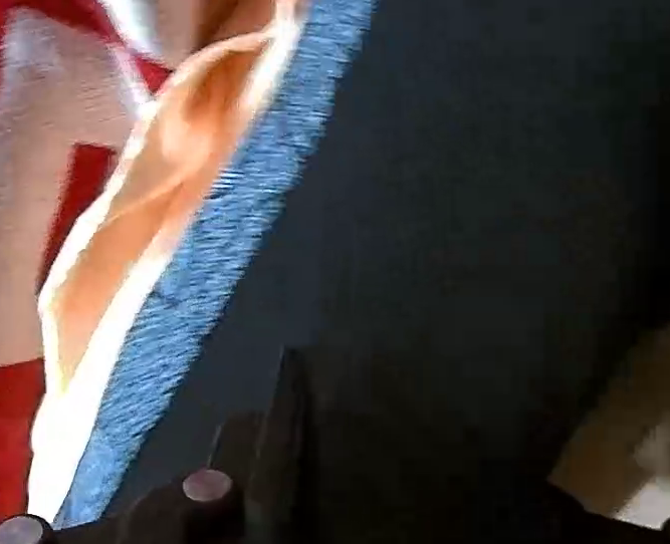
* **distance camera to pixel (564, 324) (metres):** 0.106
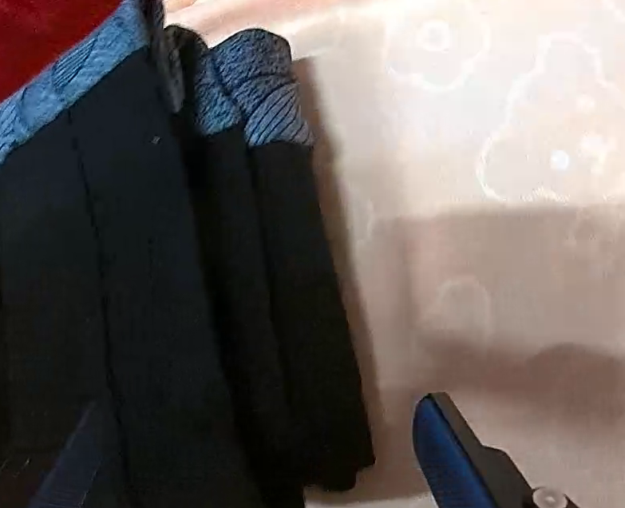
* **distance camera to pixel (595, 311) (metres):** 0.149
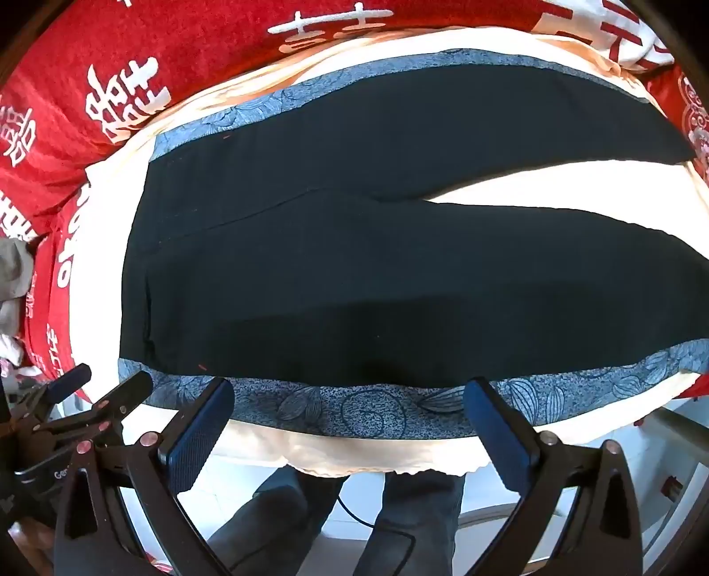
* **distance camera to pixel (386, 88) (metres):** 0.209
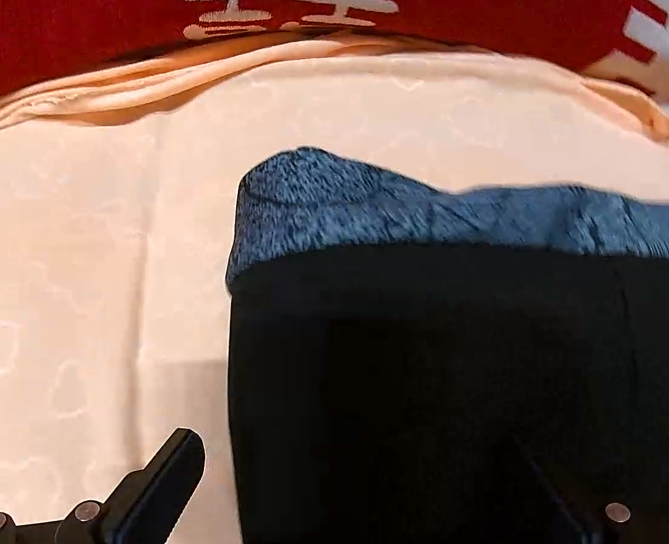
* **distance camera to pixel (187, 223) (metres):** 0.213
